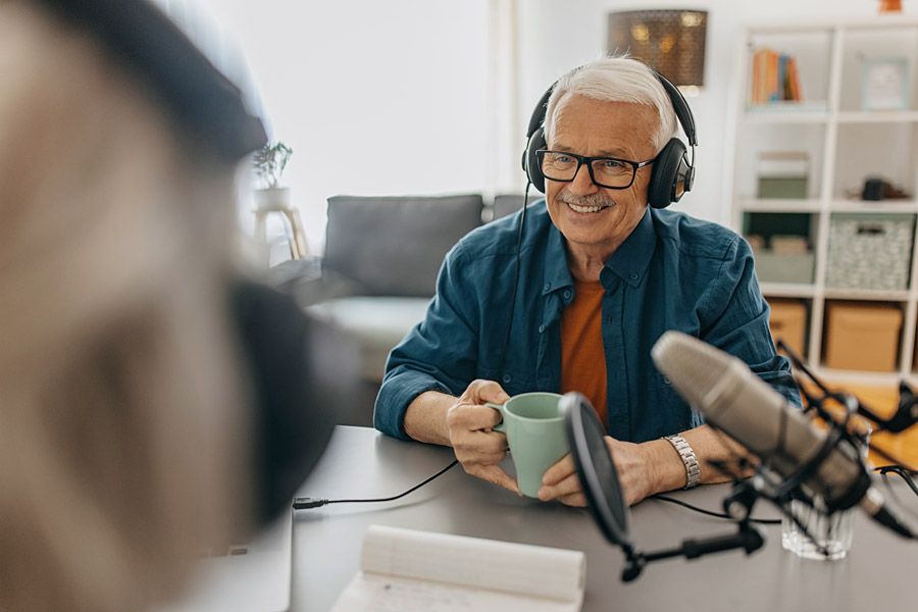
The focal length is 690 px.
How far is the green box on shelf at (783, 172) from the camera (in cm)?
340.0
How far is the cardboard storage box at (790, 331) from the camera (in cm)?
338.9
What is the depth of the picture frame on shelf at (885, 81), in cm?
328.1
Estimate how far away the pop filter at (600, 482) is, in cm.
46.7
